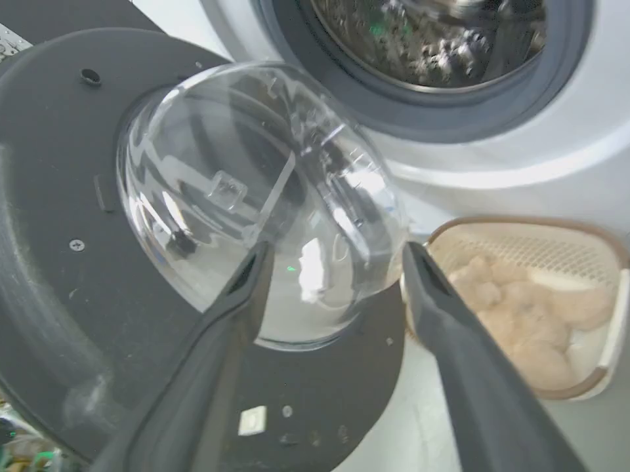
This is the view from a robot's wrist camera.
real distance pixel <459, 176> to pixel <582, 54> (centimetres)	23.6
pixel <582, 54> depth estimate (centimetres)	24.3
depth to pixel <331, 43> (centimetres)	45.5
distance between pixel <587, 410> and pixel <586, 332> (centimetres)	10.7
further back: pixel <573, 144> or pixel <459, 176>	pixel <459, 176>
